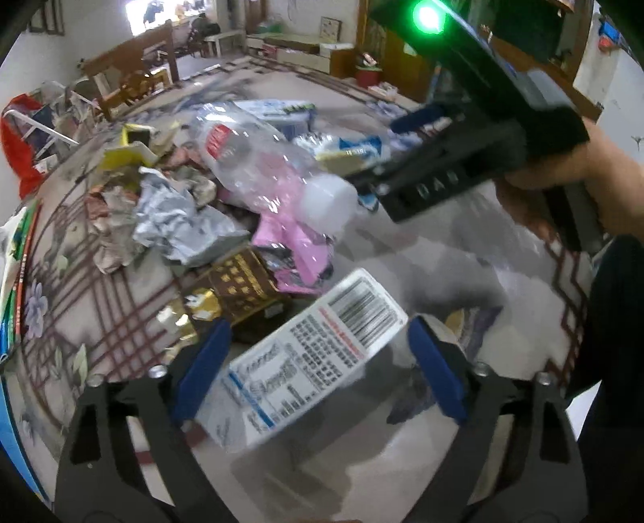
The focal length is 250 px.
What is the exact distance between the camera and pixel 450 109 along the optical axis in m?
0.155

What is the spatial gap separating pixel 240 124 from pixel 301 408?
0.172 m

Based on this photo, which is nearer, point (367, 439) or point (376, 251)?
point (367, 439)

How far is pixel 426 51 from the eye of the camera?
0.259 ft

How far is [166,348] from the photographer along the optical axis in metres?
0.146

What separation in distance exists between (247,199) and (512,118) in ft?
0.529

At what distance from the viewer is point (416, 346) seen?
0.320 ft

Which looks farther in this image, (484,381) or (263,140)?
(263,140)

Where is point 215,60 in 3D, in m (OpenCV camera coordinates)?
(-1.689, -3.105, 2.841)

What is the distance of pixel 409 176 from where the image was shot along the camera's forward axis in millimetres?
108

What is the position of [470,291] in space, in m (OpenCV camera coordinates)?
(0.124, 0.032, 0.176)

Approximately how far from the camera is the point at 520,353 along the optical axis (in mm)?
145

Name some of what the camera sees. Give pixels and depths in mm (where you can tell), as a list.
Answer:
- barcode (364, 311): 113 mm
- clear plastic bottle (258, 165)
- pink wrapper (294, 241): 133 mm

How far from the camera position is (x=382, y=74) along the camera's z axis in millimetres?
1962

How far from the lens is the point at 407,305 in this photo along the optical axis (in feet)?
0.560

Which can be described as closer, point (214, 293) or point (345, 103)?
point (214, 293)

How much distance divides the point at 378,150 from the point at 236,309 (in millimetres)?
179

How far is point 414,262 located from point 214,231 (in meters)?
0.155
